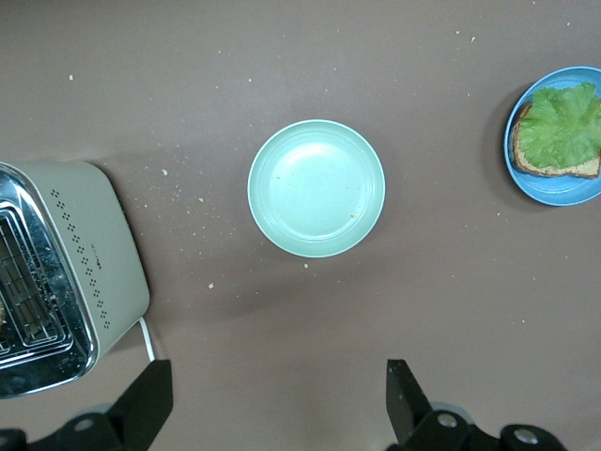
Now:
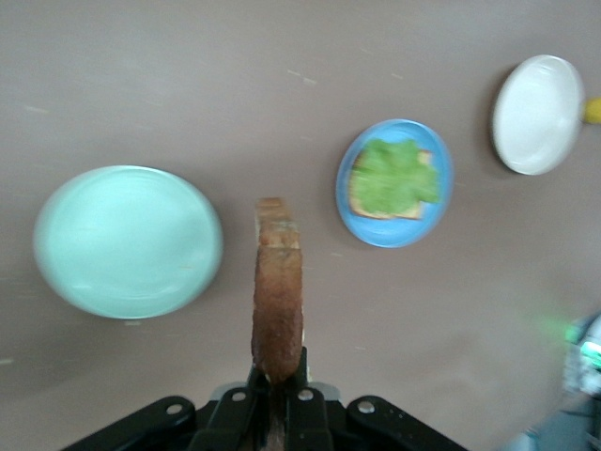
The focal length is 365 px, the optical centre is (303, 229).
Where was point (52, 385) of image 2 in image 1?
[238, 313]
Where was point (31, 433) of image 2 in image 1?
[222, 352]
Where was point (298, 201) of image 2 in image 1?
[459, 157]
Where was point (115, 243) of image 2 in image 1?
[295, 191]
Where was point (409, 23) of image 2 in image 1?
out of view
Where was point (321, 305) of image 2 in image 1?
[481, 268]
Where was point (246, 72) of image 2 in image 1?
[413, 35]
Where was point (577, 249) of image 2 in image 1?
out of view
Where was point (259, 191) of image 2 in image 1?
[421, 146]
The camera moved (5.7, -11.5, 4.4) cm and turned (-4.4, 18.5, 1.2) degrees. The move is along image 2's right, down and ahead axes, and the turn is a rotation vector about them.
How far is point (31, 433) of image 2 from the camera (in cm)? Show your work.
In image 1: (222, 352)
Lens distortion: small
With the camera's turn undone = (222, 352) rotated by (4.4, -18.5, -1.2) degrees = (90, 339)
Parallax in y = 339 - 433 = -94 px
Pixels from centre = 339 - 229 = 110 px
Depth = (focal length * move down - pixels from centre * move ahead) / parallax = (365 * (-11.5) - 110 * 4.4) / (-94) = (-4197.5 - 484) / (-94) = -4681.5 / (-94) = 49.8 cm
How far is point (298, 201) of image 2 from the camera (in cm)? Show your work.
In image 1: (459, 157)
Lens distortion: small
With the camera's turn undone = (459, 157) rotated by (4.4, -18.5, -1.2) degrees = (332, 132)
Parallax in y = 132 - 201 = -69 px
Pixels from centre = 132 - 229 = -97 px
Depth = (focal length * move down - pixels from centre * move ahead) / parallax = (365 * (-11.5) - (-97) * 4.4) / (-69) = (-4197.5 - (-426.8)) / (-69) = -3770.7 / (-69) = 54.6 cm
